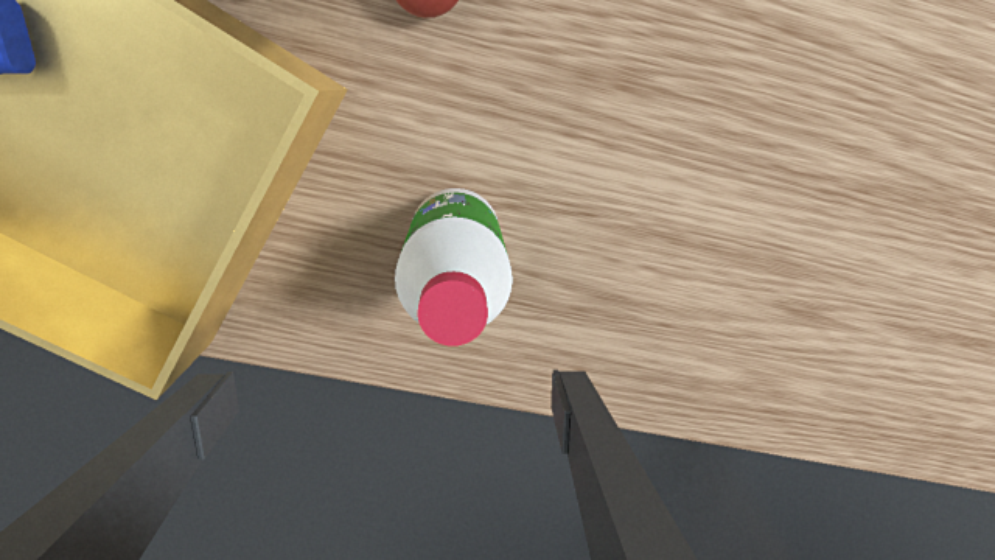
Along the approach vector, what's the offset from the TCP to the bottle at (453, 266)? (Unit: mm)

110 millimetres

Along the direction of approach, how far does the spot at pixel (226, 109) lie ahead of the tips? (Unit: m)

0.228 metres

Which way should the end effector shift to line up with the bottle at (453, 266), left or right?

right

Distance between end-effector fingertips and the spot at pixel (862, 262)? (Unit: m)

0.381 metres

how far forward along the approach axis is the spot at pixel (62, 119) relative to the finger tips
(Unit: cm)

22.6 centimetres

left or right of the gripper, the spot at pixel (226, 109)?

left

